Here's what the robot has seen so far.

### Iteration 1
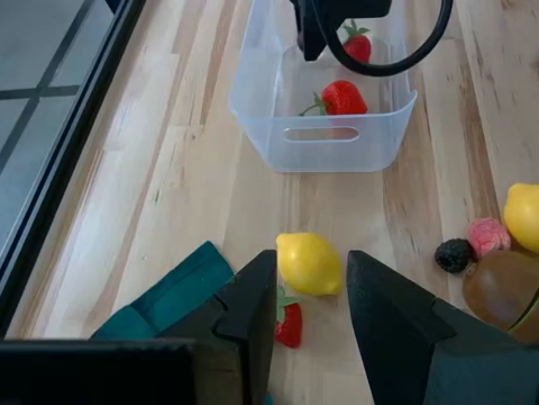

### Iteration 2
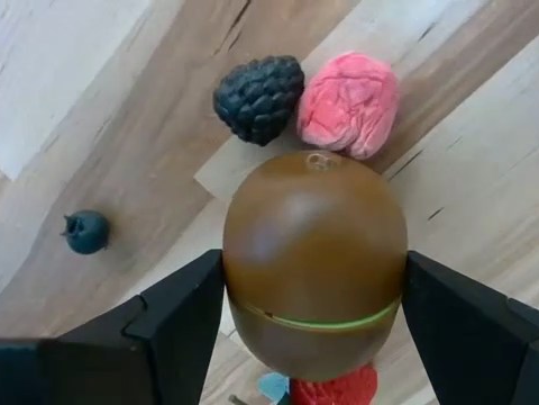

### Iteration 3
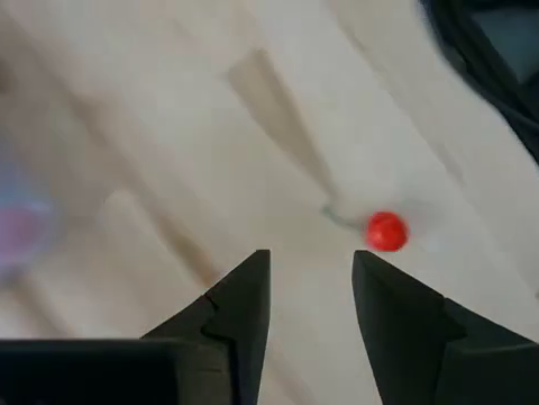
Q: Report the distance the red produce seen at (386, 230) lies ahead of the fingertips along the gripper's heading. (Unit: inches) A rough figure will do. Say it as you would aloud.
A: Four inches.
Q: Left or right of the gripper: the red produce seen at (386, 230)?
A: Right.
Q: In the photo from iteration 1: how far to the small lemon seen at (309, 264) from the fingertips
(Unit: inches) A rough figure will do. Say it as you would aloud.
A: Six inches.
